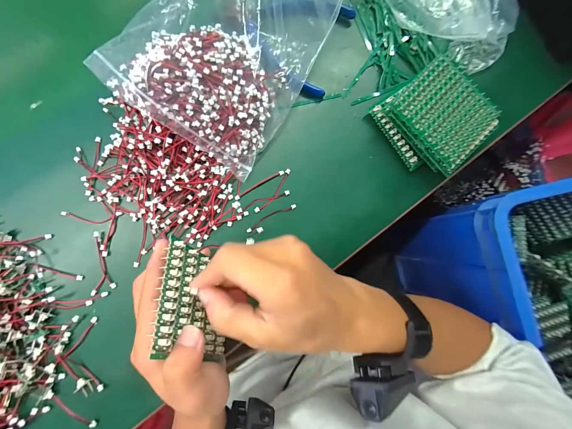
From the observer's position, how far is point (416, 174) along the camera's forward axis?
30.3cm

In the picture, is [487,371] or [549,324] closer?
[487,371]

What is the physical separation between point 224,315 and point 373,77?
292mm

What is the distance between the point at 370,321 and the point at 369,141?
191 mm

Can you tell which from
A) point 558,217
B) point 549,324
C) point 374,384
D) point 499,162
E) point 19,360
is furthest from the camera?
point 499,162

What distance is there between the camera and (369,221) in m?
0.30

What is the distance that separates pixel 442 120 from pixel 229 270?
257mm

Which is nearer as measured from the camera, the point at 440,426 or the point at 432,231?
the point at 440,426

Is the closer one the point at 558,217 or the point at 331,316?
the point at 331,316

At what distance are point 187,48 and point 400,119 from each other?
21.0 centimetres

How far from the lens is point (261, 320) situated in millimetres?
176

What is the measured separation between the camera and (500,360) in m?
0.25

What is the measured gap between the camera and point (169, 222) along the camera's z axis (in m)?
0.27

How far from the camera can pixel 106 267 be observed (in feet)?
0.88

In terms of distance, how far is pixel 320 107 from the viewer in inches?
12.01

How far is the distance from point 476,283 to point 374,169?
294 millimetres

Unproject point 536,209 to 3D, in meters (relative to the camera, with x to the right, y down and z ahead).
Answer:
(0.464, -0.010, 0.504)

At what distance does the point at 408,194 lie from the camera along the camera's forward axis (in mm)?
304

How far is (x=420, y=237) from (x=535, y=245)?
20.2 centimetres

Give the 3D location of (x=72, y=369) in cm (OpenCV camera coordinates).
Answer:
(-20.2, 14.6, 25.7)

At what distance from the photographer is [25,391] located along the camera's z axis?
0.24 m

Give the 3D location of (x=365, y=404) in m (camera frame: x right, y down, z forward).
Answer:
(0.064, 0.152, 0.218)

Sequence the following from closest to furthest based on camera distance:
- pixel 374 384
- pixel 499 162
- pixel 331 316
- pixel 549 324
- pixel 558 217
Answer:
pixel 331 316
pixel 374 384
pixel 549 324
pixel 558 217
pixel 499 162
